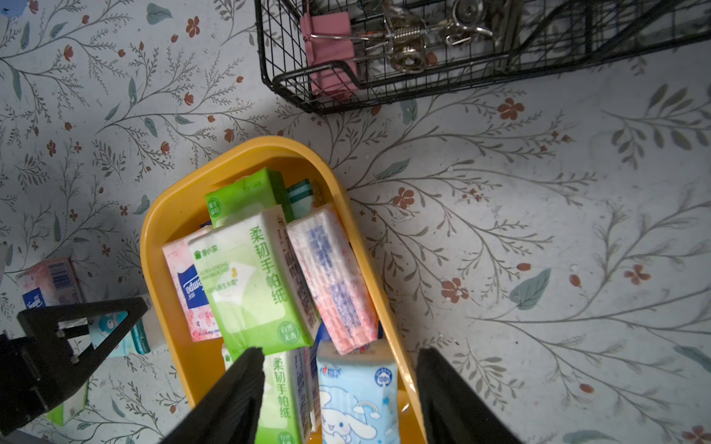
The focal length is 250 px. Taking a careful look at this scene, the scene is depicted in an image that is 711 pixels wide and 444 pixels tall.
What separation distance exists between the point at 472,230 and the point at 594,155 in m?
0.088

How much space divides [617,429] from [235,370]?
26.3 cm

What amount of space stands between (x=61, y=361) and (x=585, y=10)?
16.83 inches

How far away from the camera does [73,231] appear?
0.298 metres

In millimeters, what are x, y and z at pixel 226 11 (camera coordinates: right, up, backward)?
(-120, 182, -226)

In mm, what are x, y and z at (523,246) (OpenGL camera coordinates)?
(121, -16, -191)

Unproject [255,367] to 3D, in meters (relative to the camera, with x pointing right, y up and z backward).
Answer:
(-0.035, -0.047, -0.088)

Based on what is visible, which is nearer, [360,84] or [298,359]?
[360,84]

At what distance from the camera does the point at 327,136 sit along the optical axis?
0.708 feet

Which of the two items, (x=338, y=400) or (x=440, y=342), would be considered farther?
(x=440, y=342)

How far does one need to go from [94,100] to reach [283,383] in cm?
35.4

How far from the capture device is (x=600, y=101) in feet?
0.566

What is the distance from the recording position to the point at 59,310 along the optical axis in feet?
0.622

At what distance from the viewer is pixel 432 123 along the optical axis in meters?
0.196

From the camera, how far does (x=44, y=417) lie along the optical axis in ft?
1.140

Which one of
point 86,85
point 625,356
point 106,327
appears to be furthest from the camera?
point 86,85

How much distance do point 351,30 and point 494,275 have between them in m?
0.209

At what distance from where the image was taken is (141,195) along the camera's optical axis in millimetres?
269

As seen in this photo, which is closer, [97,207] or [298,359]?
[298,359]

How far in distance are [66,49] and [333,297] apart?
0.418 meters

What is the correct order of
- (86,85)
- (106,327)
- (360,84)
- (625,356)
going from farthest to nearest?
1. (86,85)
2. (106,327)
3. (625,356)
4. (360,84)

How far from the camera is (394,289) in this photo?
8.48 inches

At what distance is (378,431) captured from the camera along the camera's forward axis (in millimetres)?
163
